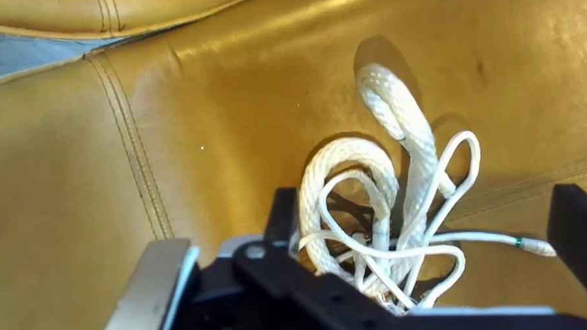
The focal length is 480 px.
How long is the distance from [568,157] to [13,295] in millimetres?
392

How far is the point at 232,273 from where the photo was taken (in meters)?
0.117

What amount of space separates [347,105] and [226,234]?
0.147 meters

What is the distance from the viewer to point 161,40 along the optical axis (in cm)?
38.0

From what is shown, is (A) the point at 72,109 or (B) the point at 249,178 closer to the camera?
(A) the point at 72,109

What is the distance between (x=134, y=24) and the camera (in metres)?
0.359

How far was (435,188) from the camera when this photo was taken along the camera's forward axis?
14.48 inches

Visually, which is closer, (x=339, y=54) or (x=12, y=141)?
(x=12, y=141)

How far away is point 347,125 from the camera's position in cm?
38.5

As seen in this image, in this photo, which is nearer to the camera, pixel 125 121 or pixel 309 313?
pixel 309 313

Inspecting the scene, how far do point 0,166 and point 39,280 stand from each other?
69mm

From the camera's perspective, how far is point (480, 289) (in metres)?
0.391

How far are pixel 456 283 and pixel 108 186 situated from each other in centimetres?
28.4

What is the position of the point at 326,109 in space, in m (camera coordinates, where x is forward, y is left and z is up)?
(0.384, -0.027, 0.045)

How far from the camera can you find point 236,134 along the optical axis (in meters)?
0.394

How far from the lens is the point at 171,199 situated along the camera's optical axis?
399 mm

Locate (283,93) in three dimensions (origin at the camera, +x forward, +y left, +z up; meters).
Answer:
(0.385, 0.008, 0.057)

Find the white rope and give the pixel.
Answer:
(416, 200)
